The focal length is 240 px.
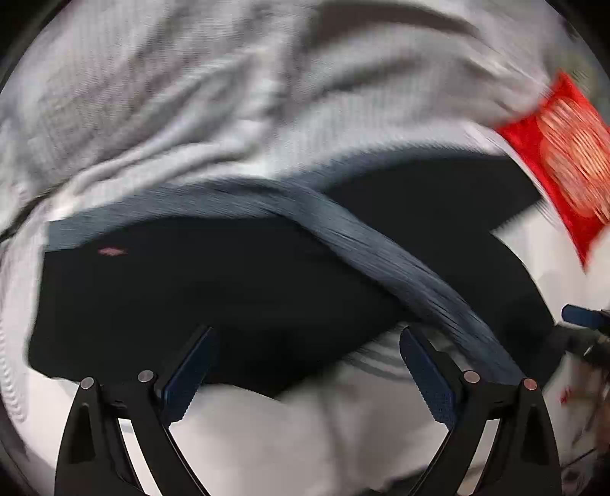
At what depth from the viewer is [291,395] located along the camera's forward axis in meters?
0.182

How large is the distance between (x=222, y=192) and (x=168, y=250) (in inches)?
3.12

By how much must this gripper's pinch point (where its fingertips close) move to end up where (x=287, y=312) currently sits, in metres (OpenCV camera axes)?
(-0.017, 0.010, 0.069)

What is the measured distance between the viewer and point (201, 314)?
0.183 m

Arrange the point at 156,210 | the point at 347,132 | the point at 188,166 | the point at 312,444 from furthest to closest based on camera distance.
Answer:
the point at 347,132, the point at 188,166, the point at 156,210, the point at 312,444

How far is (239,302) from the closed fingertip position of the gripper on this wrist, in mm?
86

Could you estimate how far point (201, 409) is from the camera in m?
0.159

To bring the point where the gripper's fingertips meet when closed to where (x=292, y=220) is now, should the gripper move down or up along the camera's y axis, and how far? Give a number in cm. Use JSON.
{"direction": "up", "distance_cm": 7.3}

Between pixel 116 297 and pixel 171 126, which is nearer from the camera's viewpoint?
pixel 116 297

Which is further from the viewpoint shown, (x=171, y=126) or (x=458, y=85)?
(x=458, y=85)

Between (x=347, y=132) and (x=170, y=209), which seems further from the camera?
(x=347, y=132)

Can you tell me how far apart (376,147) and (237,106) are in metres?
0.195

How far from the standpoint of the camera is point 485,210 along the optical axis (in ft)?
0.835

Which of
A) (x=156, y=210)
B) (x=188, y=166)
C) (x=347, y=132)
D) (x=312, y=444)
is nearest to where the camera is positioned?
(x=312, y=444)

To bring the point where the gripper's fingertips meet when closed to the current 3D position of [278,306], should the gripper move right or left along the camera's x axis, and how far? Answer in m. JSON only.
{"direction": "left", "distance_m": 0.025}

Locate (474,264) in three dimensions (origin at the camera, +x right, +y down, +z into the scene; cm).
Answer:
(19.1, 0.5, 22.0)

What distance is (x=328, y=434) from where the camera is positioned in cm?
17.6

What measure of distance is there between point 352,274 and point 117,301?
0.230m

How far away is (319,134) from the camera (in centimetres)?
27.9

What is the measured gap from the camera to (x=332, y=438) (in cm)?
17.6

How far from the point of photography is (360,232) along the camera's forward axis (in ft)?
0.612

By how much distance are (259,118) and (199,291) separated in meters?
0.223

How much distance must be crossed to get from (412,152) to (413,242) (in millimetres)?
146

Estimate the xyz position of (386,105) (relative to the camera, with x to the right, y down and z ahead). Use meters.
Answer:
(0.119, -0.232, 0.285)

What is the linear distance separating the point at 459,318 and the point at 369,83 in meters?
0.320

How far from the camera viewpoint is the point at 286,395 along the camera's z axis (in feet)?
0.594

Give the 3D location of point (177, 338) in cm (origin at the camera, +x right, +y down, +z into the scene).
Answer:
(-11.1, 6.6, 17.2)
